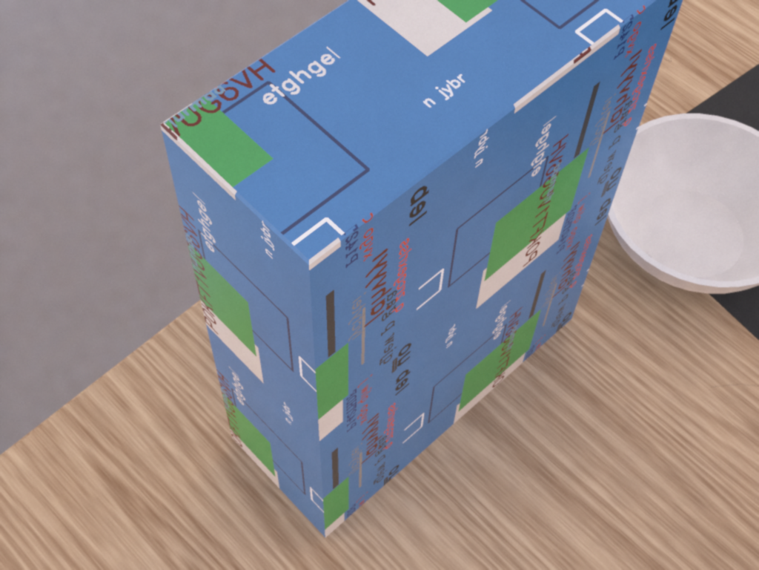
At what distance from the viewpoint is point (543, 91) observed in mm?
312

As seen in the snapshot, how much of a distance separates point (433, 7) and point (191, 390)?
0.770 feet

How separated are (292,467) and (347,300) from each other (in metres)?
0.137

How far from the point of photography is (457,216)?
327 mm

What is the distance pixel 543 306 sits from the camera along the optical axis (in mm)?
465

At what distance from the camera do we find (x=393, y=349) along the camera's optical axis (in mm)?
365

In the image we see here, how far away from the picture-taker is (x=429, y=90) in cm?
30.6

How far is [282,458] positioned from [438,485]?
0.078 m

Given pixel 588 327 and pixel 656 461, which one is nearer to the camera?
pixel 656 461

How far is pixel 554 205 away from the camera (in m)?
0.387

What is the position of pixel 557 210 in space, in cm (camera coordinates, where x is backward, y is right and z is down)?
(-39.2, 6.2, -2.6)

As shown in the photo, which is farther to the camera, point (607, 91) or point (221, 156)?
point (607, 91)

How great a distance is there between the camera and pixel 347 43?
0.315 metres

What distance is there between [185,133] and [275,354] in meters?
0.084

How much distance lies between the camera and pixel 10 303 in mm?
949

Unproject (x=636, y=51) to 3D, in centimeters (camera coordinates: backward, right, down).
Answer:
(-34.3, 7.9, -7.2)

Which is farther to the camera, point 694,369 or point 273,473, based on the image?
point 694,369
